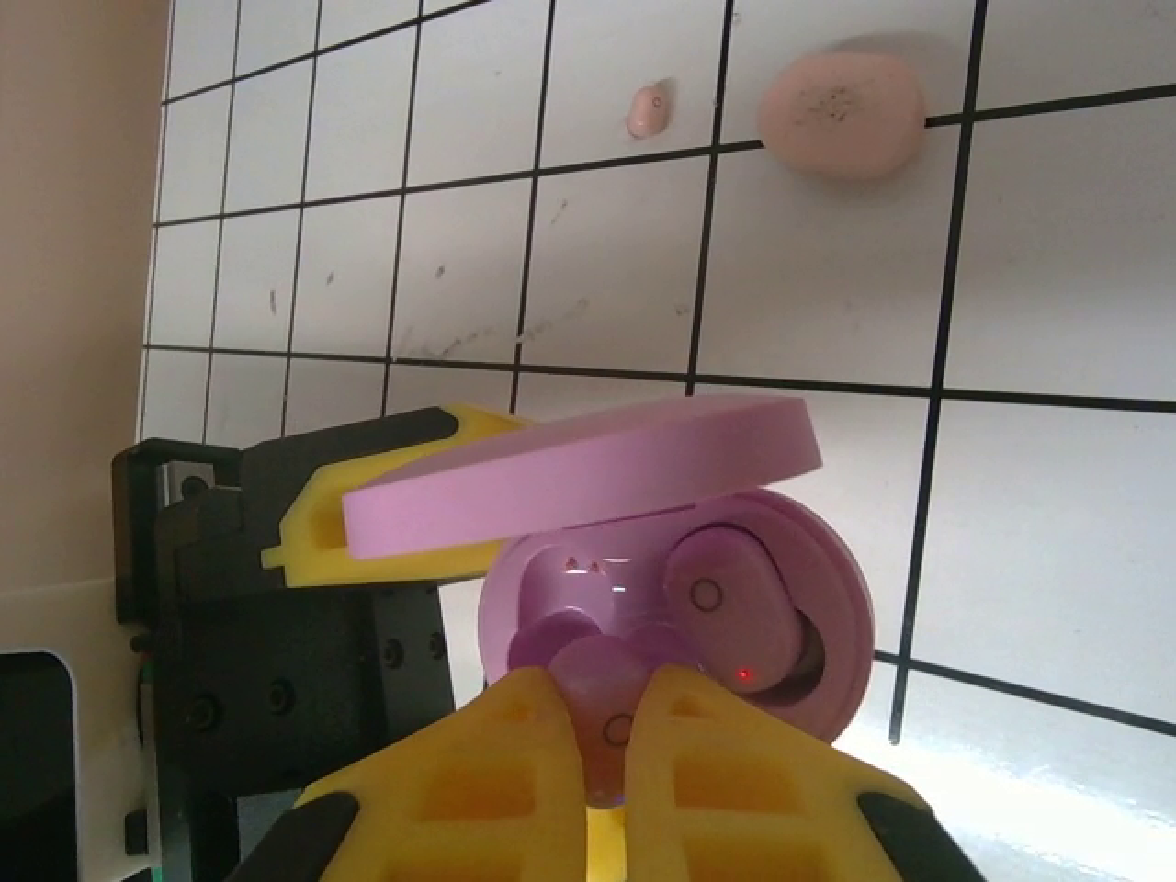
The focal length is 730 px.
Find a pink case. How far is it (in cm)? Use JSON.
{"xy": [840, 114], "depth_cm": 25.9}
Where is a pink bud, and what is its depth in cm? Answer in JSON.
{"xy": [645, 111], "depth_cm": 32.2}
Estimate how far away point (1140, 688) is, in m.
0.228
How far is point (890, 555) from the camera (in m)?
0.272
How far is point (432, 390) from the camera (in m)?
0.409
